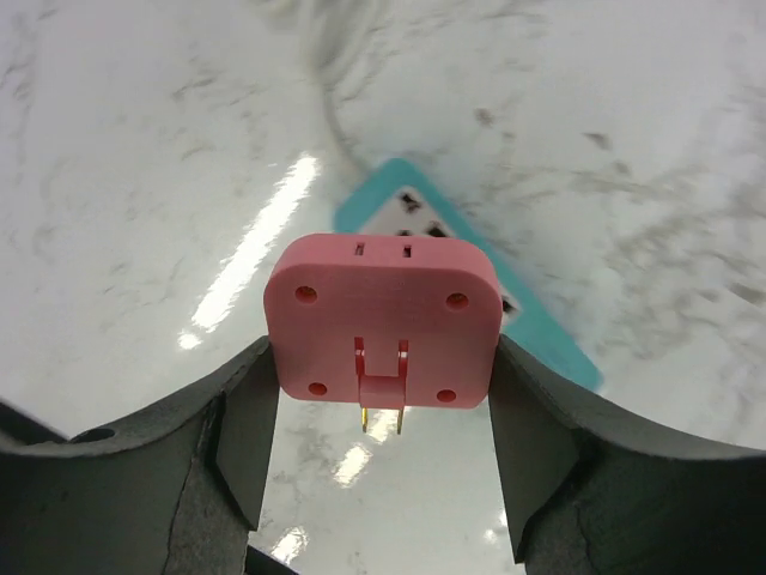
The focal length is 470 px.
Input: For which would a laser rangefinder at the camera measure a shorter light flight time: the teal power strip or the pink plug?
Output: the pink plug
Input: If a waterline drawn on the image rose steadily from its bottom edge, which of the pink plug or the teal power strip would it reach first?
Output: the pink plug
